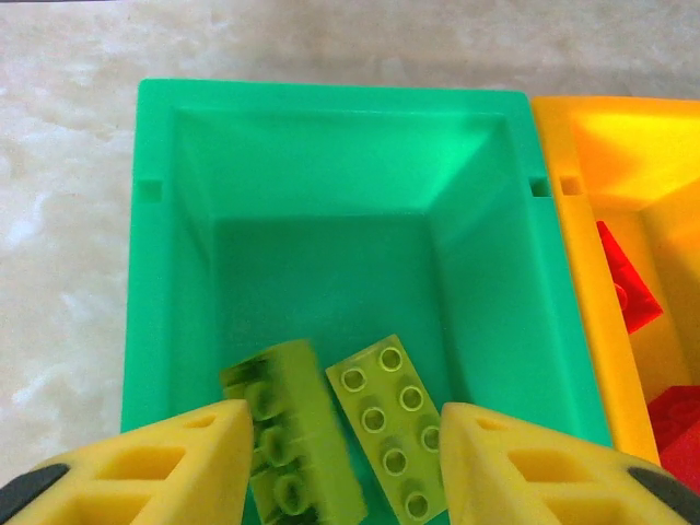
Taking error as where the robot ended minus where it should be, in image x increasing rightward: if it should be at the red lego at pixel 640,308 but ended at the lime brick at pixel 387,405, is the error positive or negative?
negative
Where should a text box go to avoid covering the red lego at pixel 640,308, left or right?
left
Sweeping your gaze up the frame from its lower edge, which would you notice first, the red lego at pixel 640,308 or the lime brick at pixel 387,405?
the lime brick
